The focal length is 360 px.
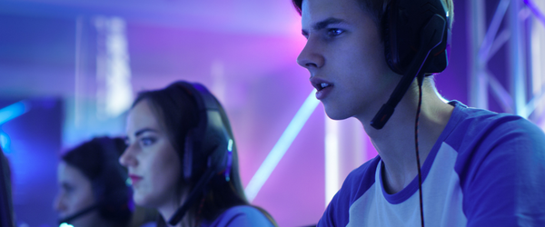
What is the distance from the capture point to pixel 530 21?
237cm

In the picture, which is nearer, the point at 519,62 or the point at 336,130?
the point at 519,62

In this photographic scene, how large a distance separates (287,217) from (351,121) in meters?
0.90

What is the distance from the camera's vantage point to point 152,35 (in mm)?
2395

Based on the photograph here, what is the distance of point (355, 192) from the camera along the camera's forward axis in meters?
0.80

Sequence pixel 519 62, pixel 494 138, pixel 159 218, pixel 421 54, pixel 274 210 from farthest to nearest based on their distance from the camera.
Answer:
pixel 274 210, pixel 519 62, pixel 159 218, pixel 421 54, pixel 494 138

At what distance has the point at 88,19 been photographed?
92.4 inches

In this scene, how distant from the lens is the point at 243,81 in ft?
8.41

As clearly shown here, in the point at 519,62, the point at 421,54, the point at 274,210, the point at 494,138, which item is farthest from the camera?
the point at 274,210

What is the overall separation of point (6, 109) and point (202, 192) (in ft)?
5.92

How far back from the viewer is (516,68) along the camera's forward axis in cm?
209

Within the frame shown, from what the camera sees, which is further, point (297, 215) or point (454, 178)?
point (297, 215)

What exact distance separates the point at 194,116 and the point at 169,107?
11cm

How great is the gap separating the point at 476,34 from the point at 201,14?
188 cm

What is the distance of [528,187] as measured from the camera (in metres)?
0.45

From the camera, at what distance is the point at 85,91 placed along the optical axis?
2.30 m

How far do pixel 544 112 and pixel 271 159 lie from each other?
1958mm

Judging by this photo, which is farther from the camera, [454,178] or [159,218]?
[159,218]

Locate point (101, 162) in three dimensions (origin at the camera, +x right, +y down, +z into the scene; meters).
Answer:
(-0.83, 0.24, 1.77)

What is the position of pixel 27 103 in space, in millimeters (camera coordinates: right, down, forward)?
(-1537, -60, 2279)

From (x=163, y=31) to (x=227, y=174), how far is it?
1521 mm

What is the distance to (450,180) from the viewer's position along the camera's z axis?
587mm

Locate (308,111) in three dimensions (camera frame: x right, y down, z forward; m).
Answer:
(0.27, -0.02, 2.75)
